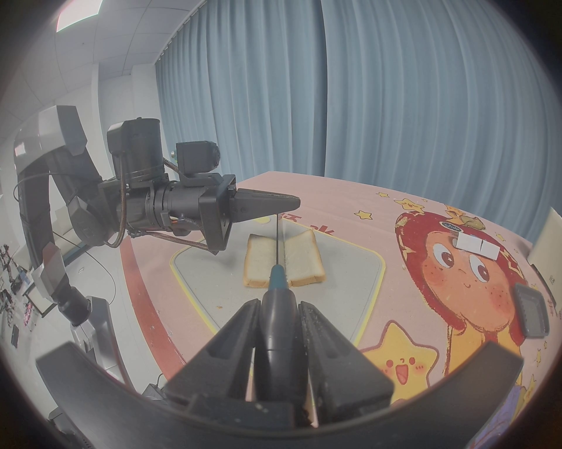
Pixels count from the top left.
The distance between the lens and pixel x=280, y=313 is 2.9 in.
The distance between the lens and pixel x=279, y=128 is 40.8 in.
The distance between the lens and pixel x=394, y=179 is 29.3 in.
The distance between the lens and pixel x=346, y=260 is 7.3 in.
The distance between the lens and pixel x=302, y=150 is 39.6 in.
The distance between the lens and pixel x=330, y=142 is 32.9 in.
